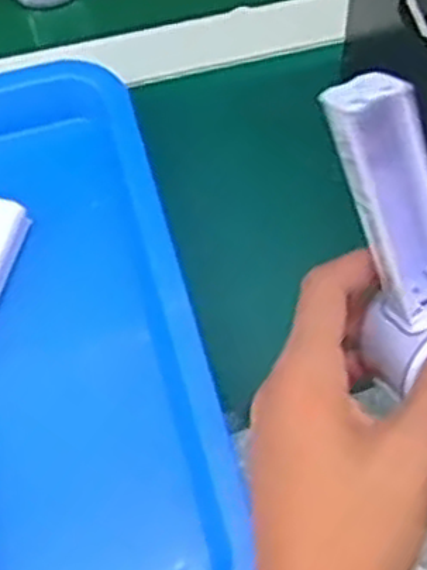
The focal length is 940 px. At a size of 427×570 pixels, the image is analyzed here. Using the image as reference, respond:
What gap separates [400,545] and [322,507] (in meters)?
0.030

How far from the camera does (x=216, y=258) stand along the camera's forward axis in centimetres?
61.8

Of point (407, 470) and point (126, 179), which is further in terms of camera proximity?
point (126, 179)

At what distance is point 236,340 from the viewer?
0.619 metres

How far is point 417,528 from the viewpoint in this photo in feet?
1.056

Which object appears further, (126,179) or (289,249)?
(289,249)

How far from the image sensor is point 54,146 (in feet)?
1.850

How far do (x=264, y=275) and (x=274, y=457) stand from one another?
287mm

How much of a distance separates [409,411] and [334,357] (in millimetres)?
38

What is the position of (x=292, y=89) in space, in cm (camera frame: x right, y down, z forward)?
(5.0, -12.4, 59.5)

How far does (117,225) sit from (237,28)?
0.568 ft

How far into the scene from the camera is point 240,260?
0.622 m

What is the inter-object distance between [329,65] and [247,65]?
0.051 m

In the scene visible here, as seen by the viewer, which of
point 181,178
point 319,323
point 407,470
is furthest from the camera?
point 181,178

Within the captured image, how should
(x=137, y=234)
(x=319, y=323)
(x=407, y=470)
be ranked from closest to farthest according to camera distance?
(x=407, y=470) < (x=319, y=323) < (x=137, y=234)

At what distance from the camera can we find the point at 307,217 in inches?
24.74

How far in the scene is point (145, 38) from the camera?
619mm

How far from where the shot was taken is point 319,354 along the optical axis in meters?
0.357

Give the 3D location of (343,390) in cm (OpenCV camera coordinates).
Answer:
(4.9, 3.9, 35.2)

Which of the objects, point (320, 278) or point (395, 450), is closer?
point (395, 450)

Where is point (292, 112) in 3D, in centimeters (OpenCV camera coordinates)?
(5.1, -11.2, 60.4)

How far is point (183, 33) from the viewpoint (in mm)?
619

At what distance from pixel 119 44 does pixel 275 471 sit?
0.364 metres
